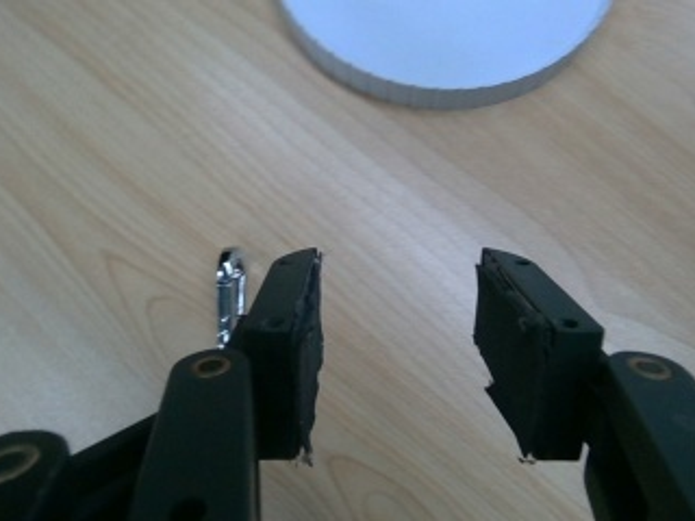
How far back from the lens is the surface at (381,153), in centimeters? Roughly 21.5 centimeters from the viewpoint.
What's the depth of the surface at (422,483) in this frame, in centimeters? That's 18.2 centimeters.
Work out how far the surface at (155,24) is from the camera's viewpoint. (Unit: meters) The depth is 0.237 meters.
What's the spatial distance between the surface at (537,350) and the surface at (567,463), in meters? approx 0.137 meters
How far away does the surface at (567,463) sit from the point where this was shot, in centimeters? Maybe 18.1 centimeters.
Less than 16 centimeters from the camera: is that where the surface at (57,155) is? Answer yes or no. No
